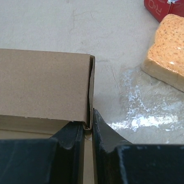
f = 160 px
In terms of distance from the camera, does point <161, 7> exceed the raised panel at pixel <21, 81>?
yes
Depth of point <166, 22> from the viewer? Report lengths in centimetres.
18.0 cm
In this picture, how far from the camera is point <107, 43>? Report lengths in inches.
8.6 in
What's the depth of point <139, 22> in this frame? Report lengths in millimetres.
224 mm
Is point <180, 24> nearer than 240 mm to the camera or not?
yes
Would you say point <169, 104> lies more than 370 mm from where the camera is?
no
